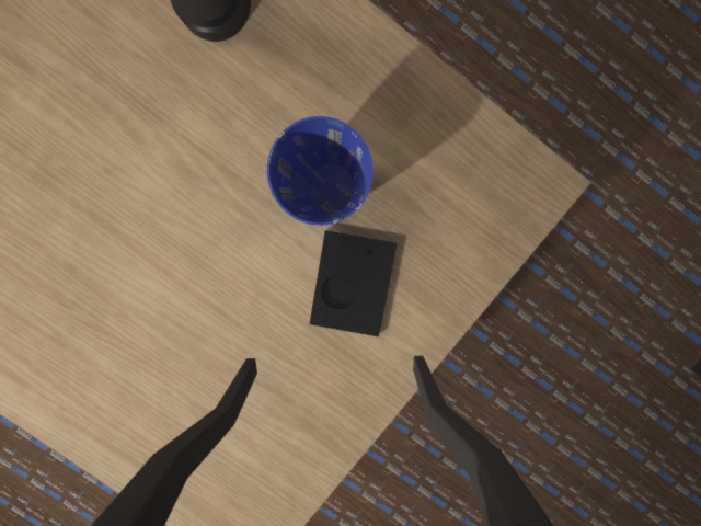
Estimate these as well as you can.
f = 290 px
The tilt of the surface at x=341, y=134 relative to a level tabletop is 84 deg.
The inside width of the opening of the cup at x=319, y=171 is 9.4 cm.
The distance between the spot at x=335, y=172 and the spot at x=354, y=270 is 12.6 cm.
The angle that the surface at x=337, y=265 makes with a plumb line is 90 deg.
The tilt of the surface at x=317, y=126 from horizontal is 86 deg.
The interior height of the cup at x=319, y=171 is 10.1 cm.
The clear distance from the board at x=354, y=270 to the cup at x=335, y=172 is 1.9 cm.
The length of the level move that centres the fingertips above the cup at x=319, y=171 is 12.1 cm.
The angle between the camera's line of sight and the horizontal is 84 deg.
